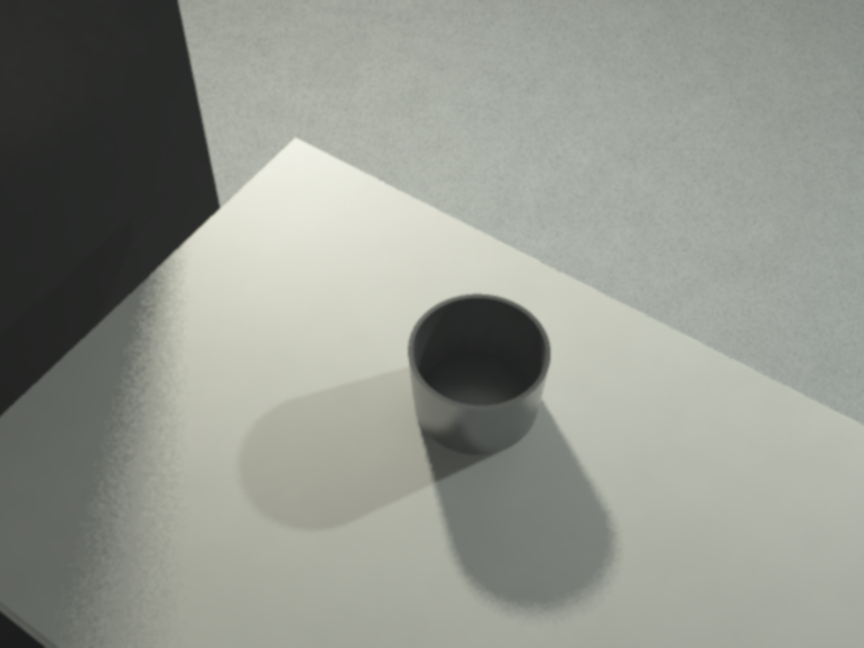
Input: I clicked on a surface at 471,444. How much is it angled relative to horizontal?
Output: 86°
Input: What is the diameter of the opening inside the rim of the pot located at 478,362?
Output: 0.115 metres
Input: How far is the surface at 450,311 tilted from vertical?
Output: 4°
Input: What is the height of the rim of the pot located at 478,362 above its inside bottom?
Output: 0.076 metres
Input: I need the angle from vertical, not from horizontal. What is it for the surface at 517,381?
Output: 89°
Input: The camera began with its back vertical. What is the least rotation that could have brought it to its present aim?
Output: 53°
